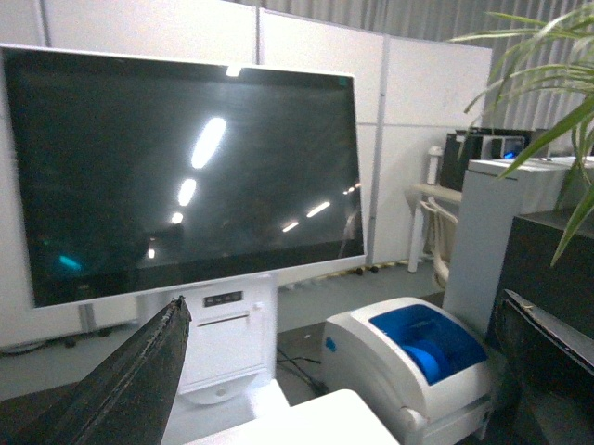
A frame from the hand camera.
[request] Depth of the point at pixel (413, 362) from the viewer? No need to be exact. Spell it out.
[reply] Twenty-two inches
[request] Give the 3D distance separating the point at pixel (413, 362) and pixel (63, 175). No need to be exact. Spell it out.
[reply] Twenty inches
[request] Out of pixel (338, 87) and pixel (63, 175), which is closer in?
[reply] Pixel (63, 175)
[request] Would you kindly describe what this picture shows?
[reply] An indoor room with a large dark screen on a stand, a white machine with a blue opening, pale wall panels, and green leaves at the upper right, seen between two dark gripper fingers.
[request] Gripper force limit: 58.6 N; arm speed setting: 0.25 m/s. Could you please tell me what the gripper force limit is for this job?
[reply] 58.6 N
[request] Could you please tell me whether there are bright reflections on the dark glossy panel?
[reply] Yes, there are.
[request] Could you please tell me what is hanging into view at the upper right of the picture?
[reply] Long green plant leaves
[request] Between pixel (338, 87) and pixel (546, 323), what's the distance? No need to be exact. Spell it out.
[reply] Sixteen inches
